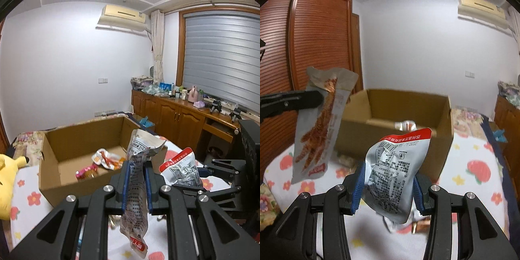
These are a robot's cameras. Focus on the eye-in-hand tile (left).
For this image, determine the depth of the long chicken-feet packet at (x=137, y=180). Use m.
The long chicken-feet packet at (x=137, y=180) sits about 0.11 metres away.
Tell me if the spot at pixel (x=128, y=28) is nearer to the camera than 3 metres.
Yes
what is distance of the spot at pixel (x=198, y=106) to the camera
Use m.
It's 1.31 metres away.
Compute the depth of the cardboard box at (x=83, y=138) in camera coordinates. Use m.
Roughly 0.42 metres.
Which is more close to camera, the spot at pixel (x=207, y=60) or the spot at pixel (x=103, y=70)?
The spot at pixel (x=207, y=60), it seems.
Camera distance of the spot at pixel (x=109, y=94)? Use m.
2.16 metres.
